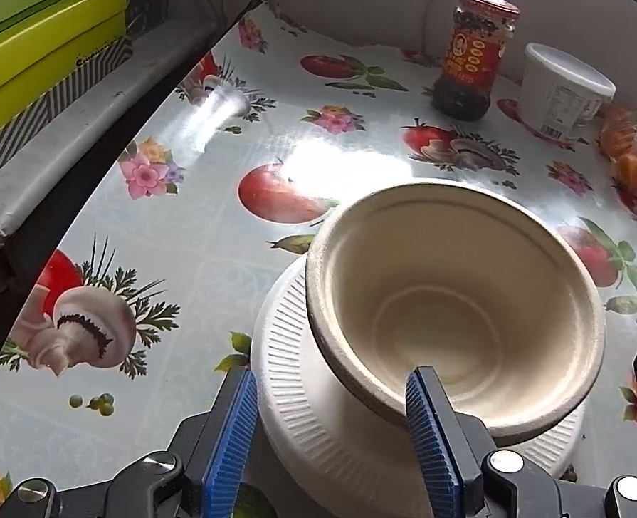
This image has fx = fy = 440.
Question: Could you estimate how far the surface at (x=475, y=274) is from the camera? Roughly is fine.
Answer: roughly 8 inches

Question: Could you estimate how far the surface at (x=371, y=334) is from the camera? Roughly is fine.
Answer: roughly 8 inches

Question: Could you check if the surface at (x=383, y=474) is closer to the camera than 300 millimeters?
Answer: yep

